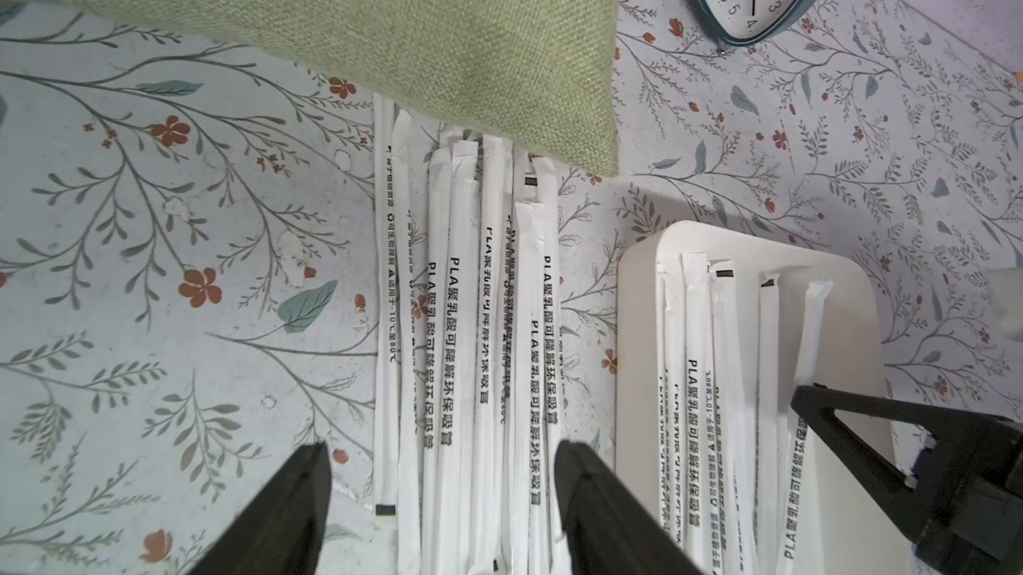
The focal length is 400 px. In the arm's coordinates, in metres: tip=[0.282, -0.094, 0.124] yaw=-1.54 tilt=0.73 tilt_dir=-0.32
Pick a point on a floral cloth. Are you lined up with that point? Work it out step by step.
Floral cloth: at (144, 174)
Where the gripper would land if lowered straight down: (389, 393)
Gap right in the picture ≈ -0.118 m
Gap up in the picture ≈ 0.098 m
Picture right, in the arm's axes = (cos(yaw), sin(yaw)) = (cos(-1.54), sin(-1.54)) = (0.031, -1.000)
Picture up, in the arm's axes = (-sin(yaw), cos(yaw)) = (1.000, 0.031)
Move = gap right * picture right + gap up * picture up = -0.118 * (0.031, -1.000) + 0.098 * (1.000, 0.031) = (0.094, 0.121) m
New position = tip + move = (0.282, -0.094) + (0.094, 0.121) = (0.376, 0.027) m
Length of the move = sqrt(0.094^2 + 0.121^2) = 0.153 m
Lined up (within 0.02 m)? 0.153 >= 0.02, so no
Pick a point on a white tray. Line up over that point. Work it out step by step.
White tray: at (864, 569)
Where the gripper would land if lowered straight down: (389, 393)
Gap right in the picture ≈ 0.301 m
Gap up in the picture ≈ -0.110 m
Picture right, in the arm's axes = (cos(yaw), sin(yaw)) = (cos(-1.54), sin(-1.54)) = (0.031, -1.000)
Picture up, in the arm's axes = (-sin(yaw), cos(yaw)) = (1.000, 0.031)
Move = gap right * picture right + gap up * picture up = 0.301 * (0.031, -1.000) + (-0.110) * (1.000, 0.031) = (-0.101, -0.304) m
New position = tip + move = (0.282, -0.094) + (-0.101, -0.304) = (0.181, -0.398) m
Length of the move = sqrt((-0.101)^2 + (-0.304)^2) = 0.320 m
Lined up already (within 0.02 m)? 0.320 >= 0.02, so no
